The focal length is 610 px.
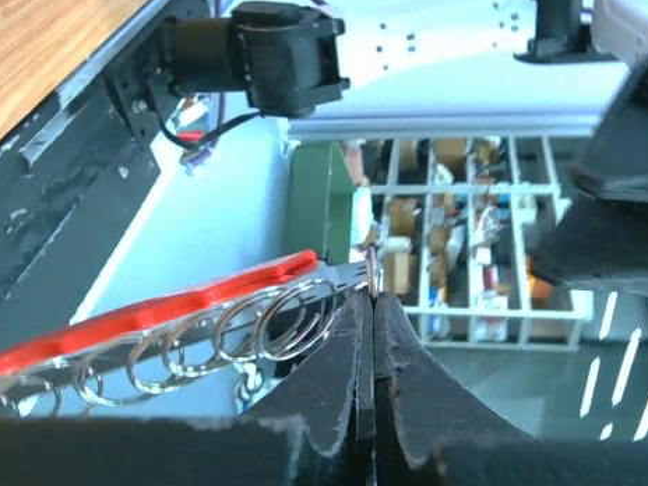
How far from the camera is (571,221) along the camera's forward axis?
21.1 centimetres

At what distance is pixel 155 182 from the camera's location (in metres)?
0.517

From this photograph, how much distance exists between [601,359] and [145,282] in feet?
15.239

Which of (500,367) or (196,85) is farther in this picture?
(500,367)

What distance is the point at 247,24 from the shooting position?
47.3cm

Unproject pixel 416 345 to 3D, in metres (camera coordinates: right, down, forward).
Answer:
(0.016, 0.018, 0.103)

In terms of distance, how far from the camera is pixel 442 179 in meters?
5.503

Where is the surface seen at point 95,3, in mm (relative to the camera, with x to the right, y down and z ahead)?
(-160, -169, 433)

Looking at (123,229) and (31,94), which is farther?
(123,229)

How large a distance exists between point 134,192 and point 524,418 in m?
4.401

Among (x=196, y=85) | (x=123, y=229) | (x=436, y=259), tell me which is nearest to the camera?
(x=123, y=229)

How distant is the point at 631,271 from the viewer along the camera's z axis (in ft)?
0.637

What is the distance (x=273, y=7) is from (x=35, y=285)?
0.270 metres

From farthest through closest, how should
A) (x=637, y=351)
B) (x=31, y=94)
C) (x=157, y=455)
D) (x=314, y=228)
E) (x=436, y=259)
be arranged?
1. (x=436, y=259)
2. (x=637, y=351)
3. (x=314, y=228)
4. (x=31, y=94)
5. (x=157, y=455)

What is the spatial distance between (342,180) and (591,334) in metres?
4.164

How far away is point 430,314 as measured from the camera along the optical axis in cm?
471.3

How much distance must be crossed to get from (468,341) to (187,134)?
174.21 inches

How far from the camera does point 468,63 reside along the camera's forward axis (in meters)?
0.781

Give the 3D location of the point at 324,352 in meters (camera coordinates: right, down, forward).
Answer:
(0.000, 0.018, 0.101)

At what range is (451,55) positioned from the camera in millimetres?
510

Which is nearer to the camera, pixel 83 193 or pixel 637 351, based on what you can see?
pixel 83 193

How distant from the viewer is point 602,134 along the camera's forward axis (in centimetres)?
18.3

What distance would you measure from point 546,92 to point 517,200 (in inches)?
185.50
